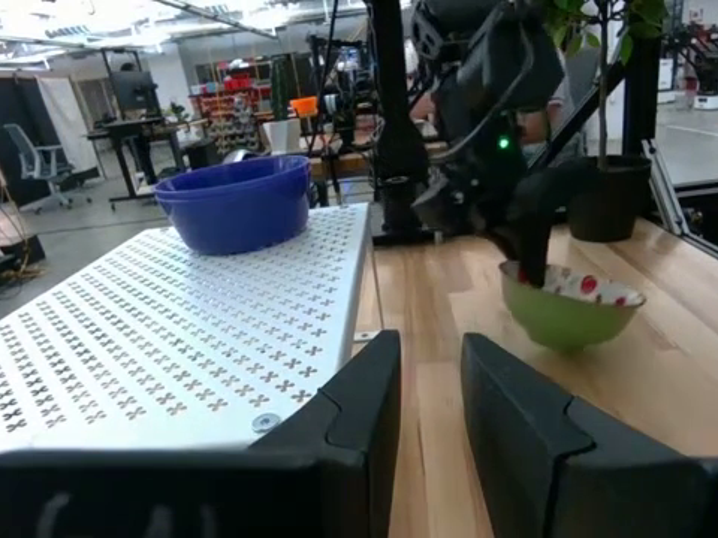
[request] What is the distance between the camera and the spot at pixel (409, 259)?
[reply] About 63.3 centimeters
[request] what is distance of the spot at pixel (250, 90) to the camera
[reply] About 368.9 centimeters
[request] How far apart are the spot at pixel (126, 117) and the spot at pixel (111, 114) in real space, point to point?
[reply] About 24.6 centimeters
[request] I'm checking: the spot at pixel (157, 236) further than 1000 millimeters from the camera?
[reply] No
